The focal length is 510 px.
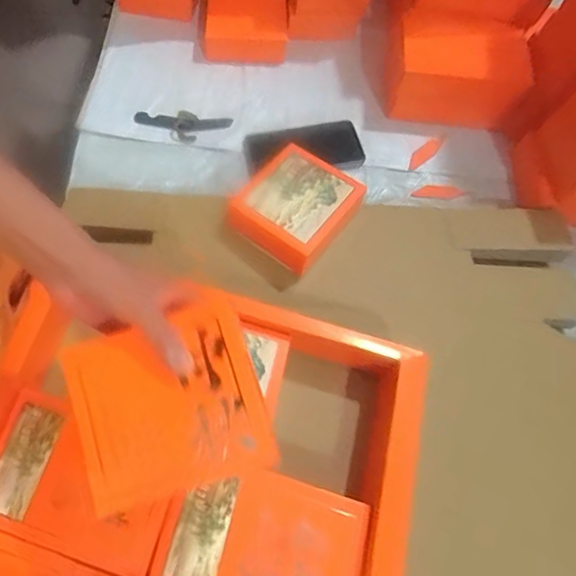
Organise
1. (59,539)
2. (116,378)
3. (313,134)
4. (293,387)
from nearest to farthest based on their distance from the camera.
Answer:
1. (116,378)
2. (59,539)
3. (293,387)
4. (313,134)

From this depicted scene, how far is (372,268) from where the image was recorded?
649 mm

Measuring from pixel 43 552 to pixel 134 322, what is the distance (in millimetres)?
243

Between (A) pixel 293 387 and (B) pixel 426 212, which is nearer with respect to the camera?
(A) pixel 293 387

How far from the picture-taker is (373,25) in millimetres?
858

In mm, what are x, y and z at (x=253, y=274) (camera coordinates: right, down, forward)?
(-44, -19, 618)

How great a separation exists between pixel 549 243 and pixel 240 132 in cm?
42.7

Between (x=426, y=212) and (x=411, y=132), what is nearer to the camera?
(x=426, y=212)

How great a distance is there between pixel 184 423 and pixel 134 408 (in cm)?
3.5

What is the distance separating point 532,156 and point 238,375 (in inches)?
23.45

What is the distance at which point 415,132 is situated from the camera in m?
0.778

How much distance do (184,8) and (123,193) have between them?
1.247 ft

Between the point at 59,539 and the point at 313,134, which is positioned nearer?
the point at 59,539

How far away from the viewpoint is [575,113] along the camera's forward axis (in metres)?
0.676

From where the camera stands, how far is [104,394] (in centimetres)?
35.0

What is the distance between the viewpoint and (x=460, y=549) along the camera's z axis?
19.69 inches

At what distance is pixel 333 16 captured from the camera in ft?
2.526

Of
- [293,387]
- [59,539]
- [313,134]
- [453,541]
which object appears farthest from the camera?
[313,134]

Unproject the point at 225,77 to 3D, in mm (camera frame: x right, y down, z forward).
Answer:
(-99, -334, 771)

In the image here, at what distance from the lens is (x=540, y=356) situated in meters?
0.591

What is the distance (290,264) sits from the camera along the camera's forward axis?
595 mm

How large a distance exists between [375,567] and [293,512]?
79 mm

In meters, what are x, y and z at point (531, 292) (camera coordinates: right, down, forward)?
(0.280, 0.000, 0.656)
